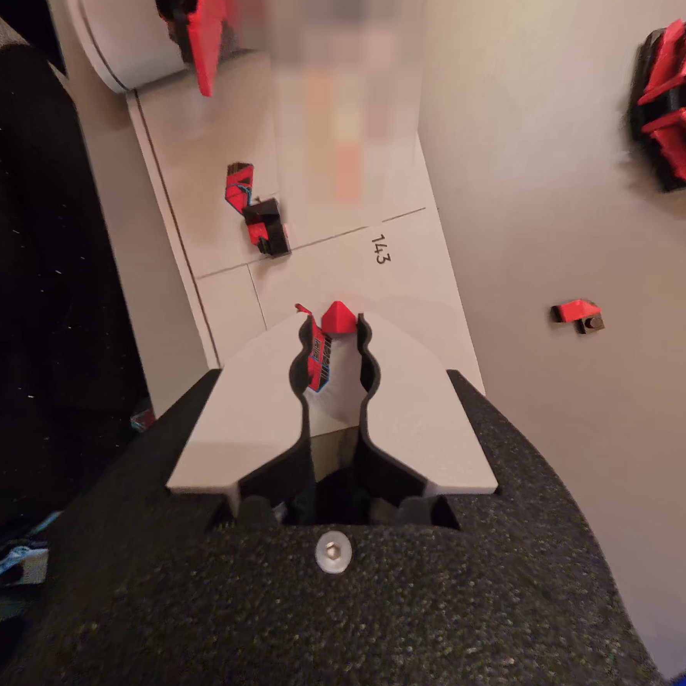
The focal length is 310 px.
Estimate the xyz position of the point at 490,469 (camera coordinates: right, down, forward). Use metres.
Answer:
(0.032, 0.027, 0.068)

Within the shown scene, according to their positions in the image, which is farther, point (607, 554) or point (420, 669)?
point (607, 554)

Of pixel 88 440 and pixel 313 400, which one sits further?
pixel 88 440

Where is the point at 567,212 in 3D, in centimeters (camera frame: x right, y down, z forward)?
(9.9, -5.8, 13.7)

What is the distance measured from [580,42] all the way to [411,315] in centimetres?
13.4

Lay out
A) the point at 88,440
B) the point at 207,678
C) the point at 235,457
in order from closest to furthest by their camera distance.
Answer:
the point at 207,678
the point at 235,457
the point at 88,440

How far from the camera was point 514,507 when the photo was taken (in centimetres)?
6.1

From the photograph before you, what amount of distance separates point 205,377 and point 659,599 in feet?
0.733

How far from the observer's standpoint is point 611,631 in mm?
47

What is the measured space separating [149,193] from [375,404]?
0.505 feet

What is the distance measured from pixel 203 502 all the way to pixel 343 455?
0.332 feet

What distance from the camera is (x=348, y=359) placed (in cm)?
15.1

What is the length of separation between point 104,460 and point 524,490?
0.885 feet

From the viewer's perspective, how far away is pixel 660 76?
122 mm

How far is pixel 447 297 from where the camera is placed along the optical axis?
144 mm

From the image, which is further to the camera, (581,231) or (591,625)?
(581,231)

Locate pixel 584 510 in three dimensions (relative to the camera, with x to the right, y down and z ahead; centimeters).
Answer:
(11.2, 7.8, 14.8)

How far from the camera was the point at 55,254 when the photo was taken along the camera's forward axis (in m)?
0.197

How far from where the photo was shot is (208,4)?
80 millimetres

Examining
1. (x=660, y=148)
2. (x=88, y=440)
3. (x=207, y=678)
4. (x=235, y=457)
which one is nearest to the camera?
(x=207, y=678)

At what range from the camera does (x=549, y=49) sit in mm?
132

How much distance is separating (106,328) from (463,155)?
0.775 feet

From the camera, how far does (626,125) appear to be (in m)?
0.132
